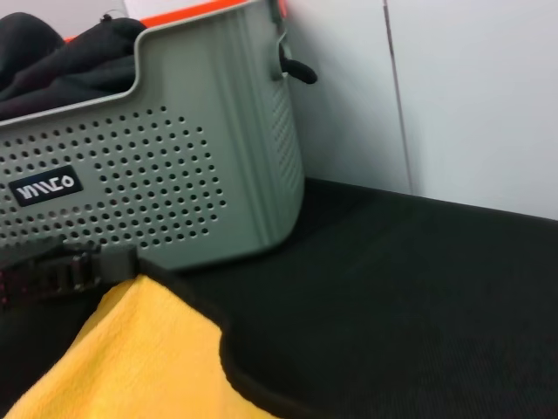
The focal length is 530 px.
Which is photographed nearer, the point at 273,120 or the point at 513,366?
the point at 513,366

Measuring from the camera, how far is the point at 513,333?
0.278 meters

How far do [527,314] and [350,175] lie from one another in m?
0.251

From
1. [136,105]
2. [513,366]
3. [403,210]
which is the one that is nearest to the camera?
[513,366]

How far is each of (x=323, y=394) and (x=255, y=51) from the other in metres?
0.232

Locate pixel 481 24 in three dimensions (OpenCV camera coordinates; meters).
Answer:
(0.131, -0.124, 0.354)

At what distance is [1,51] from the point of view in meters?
0.398

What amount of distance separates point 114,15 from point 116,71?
0.399 m

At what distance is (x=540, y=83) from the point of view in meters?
0.342

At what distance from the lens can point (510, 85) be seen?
0.357 m

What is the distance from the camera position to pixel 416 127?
43.0 cm

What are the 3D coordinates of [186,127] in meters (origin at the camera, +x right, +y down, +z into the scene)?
(-0.066, -0.056, 0.356)

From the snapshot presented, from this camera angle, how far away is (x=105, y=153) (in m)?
0.362

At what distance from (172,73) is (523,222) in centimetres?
25.9

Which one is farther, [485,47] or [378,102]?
[378,102]

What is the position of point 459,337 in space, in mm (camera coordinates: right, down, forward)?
(93, 68, 285)

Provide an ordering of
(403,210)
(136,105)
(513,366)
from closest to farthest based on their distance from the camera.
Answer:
(513,366)
(136,105)
(403,210)

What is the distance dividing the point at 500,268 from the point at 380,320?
86mm

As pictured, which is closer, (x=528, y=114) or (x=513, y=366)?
(x=513, y=366)

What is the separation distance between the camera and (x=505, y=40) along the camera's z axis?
0.347 metres

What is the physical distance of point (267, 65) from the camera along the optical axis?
396 mm

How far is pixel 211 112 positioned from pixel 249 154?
42mm

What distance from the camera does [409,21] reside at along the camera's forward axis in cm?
39.4
